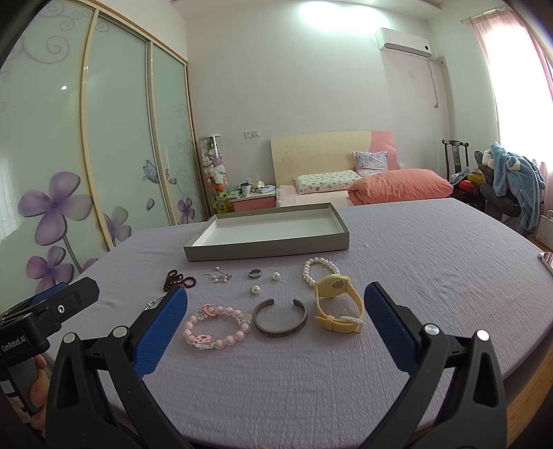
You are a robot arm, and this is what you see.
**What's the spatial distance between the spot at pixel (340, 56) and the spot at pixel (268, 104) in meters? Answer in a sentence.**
Measured point to point, the spot at pixel (340, 56) and the spot at pixel (268, 104) are 1.13 m apart.

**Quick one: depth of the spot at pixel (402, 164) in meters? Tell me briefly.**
The spot at pixel (402, 164) sits 2.27 m from the camera.

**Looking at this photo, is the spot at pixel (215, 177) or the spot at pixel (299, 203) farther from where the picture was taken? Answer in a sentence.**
Comparing how far the spot at pixel (215, 177) and the spot at pixel (299, 203) are from the camera, the farther is the spot at pixel (215, 177).

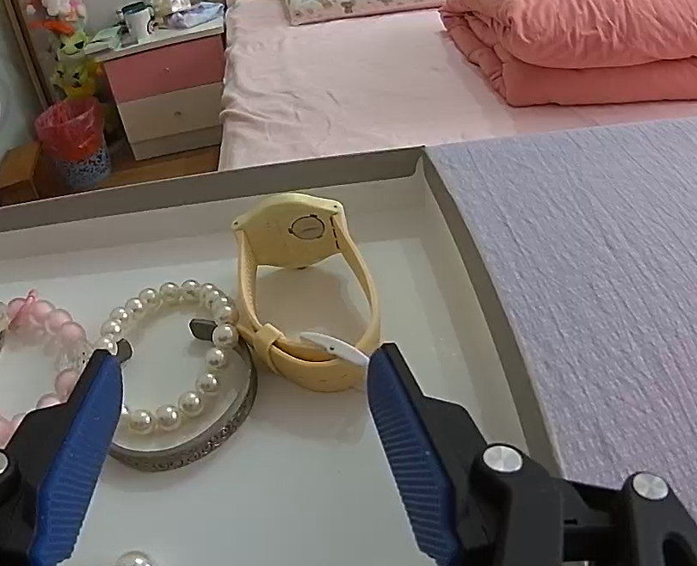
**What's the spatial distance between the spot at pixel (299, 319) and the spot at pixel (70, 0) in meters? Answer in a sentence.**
Measured point to point, the spot at pixel (299, 319) and the spot at pixel (70, 0) are 1.97 m apart.

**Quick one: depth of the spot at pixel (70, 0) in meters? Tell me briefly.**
The spot at pixel (70, 0) sits 1.56 m from the camera.

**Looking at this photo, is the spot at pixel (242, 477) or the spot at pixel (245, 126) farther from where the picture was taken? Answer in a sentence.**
Comparing how far the spot at pixel (242, 477) and the spot at pixel (245, 126) are from the camera, the farther is the spot at pixel (245, 126).

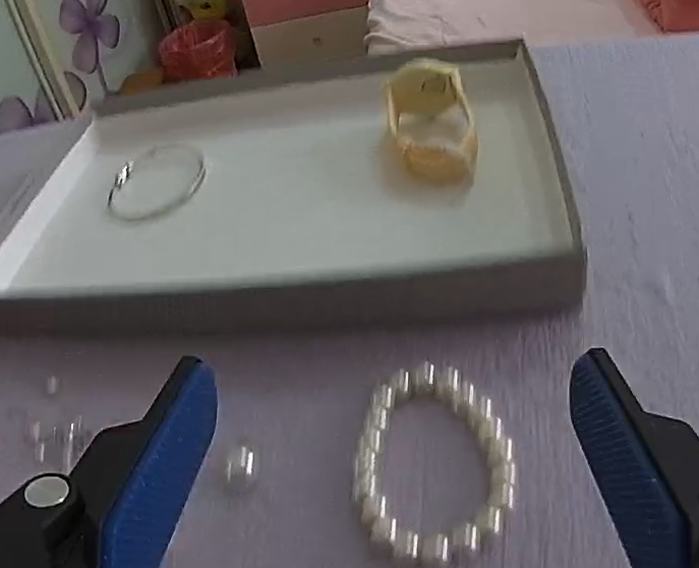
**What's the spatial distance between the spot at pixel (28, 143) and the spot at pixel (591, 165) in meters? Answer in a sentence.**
Measured point to point, the spot at pixel (28, 143) and the spot at pixel (591, 165) are 0.46 m apart.

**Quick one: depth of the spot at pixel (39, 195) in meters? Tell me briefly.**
The spot at pixel (39, 195) sits 0.39 m from the camera.

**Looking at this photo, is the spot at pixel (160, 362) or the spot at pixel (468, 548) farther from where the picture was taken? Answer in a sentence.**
Comparing how far the spot at pixel (160, 362) and the spot at pixel (468, 548) are from the camera, the farther is the spot at pixel (160, 362).

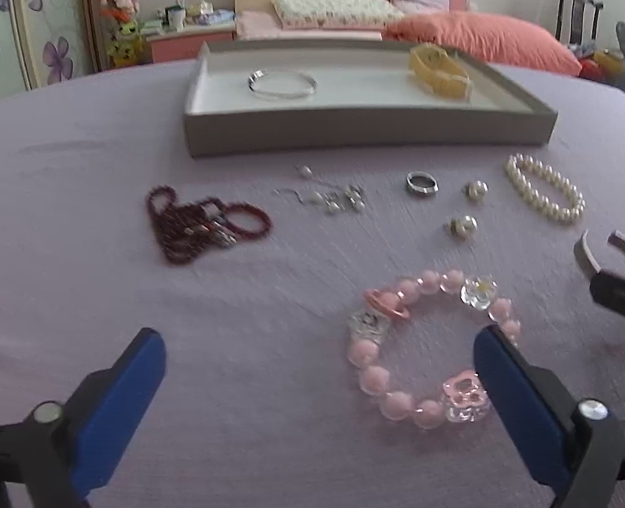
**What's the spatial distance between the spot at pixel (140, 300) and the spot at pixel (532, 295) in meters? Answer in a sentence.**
Measured point to point, the spot at pixel (140, 300) and the spot at pixel (532, 295) are 0.21 m apart.

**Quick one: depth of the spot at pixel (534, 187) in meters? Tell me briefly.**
The spot at pixel (534, 187) sits 0.26 m from the camera.

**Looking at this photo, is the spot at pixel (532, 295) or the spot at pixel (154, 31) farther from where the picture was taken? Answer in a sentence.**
Comparing how far the spot at pixel (532, 295) and the spot at pixel (154, 31) are from the camera, the farther is the spot at pixel (154, 31).

